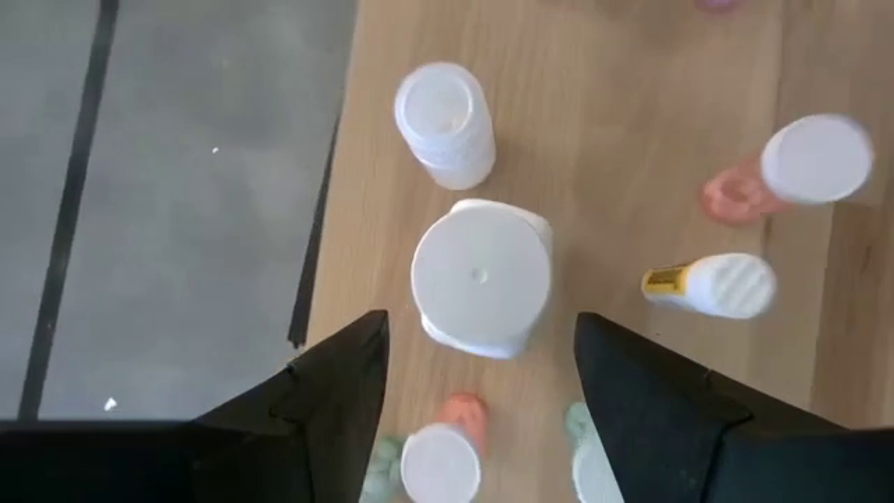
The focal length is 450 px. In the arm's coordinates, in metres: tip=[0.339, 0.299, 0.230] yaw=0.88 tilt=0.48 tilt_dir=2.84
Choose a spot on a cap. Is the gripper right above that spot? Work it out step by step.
Cap: at (479, 270)
Spot straight below the gripper: (495, 331)
Gap right in the picture ≈ -0.004 m
Gap up in the picture ≈ 0.016 m
Picture right, in the arm's axes = (cos(yaw), sin(yaw)) = (cos(0.88), sin(0.88)) = (0.637, 0.771)
Picture up, in the arm's axes = (-sin(yaw), cos(yaw)) = (-0.771, 0.637)
Move = gap right × picture right + gap up × picture up = -0.004 × (0.637, 0.771) + 0.016 × (-0.771, 0.637) = (-0.015, 0.007) m
New position = tip + move = (0.339, 0.299) + (-0.015, 0.007) = (0.324, 0.306) m
Length of the move = √((-0.015)² + 0.007²) = 0.017 m
Lined up (within 0.02 m)? 0.017 < 0.02, so yes
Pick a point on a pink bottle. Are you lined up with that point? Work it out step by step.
Pink bottle: at (812, 166)
Spot straight below the gripper: (495, 331)
Gap right in the picture ≈ 0.092 m
Gap up in the picture ≈ 0.046 m
Picture right, in the arm's axes = (cos(yaw), sin(yaw)) = (cos(0.88), sin(0.88)) = (0.637, 0.771)
Picture up, in the arm's axes = (-sin(yaw), cos(yaw)) = (-0.771, 0.637)
Move = gap right × picture right + gap up × picture up = 0.092 × (0.637, 0.771) + 0.046 × (-0.771, 0.637) = (0.023, 0.100) m
New position = tip + move = (0.339, 0.299) + (0.023, 0.100) = (0.362, 0.399) m
Length of the move = √(0.023² + 0.100²) = 0.103 m
Lined up (within 0.02 m)? 0.103 ≥ 0.02, so no
